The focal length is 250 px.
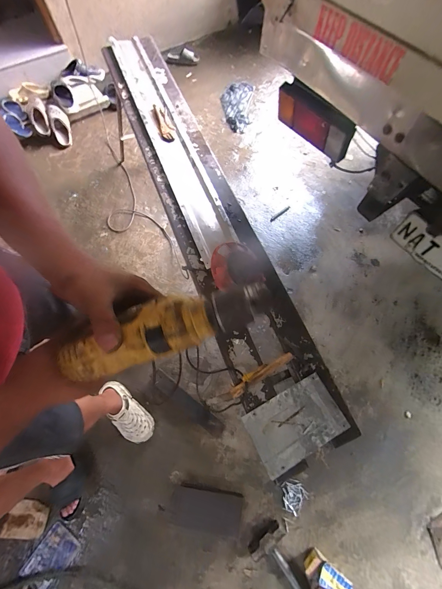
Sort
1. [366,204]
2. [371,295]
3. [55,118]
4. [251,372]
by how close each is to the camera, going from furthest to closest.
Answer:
[55,118], [371,295], [366,204], [251,372]

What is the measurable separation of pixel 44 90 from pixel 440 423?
292.3 cm

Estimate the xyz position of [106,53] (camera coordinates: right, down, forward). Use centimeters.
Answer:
(-54.4, -114.6, 120.2)

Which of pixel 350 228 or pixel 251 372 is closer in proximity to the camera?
pixel 251 372

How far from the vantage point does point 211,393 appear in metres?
1.18

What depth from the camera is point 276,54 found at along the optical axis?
2.759ft

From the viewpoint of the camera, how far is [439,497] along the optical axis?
1041 millimetres

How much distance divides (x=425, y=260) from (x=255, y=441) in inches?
34.27

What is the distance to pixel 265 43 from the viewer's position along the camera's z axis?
0.82 metres

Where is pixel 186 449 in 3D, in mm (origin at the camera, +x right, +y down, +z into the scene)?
(-147, 664, 1086)

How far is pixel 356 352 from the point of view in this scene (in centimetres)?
127.0

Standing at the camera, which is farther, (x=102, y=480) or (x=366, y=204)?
(x=102, y=480)

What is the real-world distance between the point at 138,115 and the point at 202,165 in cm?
34.9

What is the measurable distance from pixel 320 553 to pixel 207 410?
0.67m

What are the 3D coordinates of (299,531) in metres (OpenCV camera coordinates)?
(0.307, 0.930, 0.993)

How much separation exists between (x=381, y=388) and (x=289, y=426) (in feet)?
2.60

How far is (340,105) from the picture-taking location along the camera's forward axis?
2.457 ft

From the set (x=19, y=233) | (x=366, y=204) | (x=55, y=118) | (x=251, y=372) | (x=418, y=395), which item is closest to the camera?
(x=19, y=233)

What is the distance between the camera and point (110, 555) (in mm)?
957

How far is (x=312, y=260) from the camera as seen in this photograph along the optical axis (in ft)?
4.90

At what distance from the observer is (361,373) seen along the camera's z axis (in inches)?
48.51

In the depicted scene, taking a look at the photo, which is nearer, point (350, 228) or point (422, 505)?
point (422, 505)

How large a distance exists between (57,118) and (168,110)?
101.8 cm
